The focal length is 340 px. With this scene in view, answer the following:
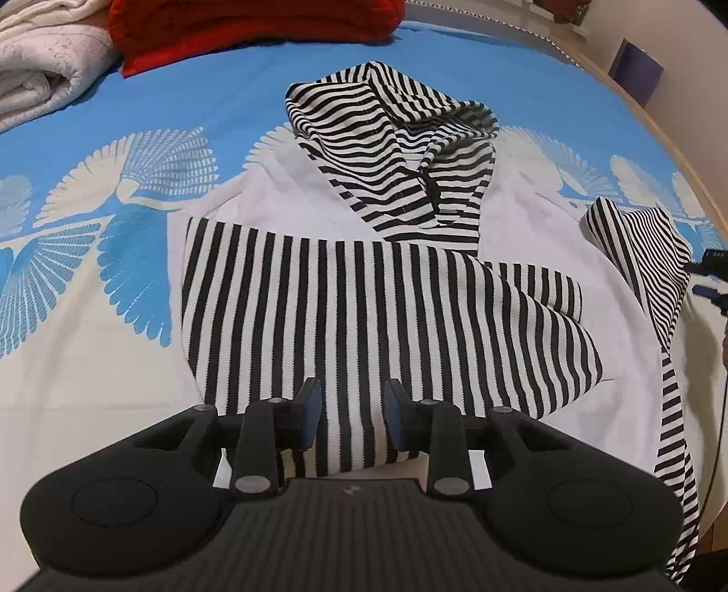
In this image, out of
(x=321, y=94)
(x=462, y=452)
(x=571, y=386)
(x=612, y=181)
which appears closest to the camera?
(x=462, y=452)

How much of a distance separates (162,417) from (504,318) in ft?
0.937

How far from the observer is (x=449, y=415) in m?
0.092

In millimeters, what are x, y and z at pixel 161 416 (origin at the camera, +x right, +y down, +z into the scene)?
(-144, 84, 211)

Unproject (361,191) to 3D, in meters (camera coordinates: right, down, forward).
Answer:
(0.005, -0.108, 0.315)

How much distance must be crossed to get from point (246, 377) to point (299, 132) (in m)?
0.290

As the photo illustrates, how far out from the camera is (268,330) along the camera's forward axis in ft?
0.805

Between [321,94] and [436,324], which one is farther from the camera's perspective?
[321,94]

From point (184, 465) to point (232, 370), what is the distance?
173mm

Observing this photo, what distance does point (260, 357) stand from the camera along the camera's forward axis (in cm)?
23.4

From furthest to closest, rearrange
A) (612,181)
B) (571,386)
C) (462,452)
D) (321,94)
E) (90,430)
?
(612,181)
(321,94)
(571,386)
(90,430)
(462,452)

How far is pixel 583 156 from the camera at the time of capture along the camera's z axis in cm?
44.8

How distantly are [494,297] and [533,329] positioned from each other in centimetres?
4.6

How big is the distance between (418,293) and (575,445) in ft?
0.691

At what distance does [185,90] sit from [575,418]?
653 millimetres

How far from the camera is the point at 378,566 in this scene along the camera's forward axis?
0.131 ft

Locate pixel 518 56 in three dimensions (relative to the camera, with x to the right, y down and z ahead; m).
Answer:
(0.430, -0.651, 0.640)

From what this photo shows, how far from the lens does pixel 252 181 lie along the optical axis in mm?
314

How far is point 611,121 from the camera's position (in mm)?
566

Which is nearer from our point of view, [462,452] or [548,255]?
[462,452]

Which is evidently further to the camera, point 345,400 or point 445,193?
point 445,193

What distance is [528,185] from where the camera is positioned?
37.3cm

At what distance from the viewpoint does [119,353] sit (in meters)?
0.227
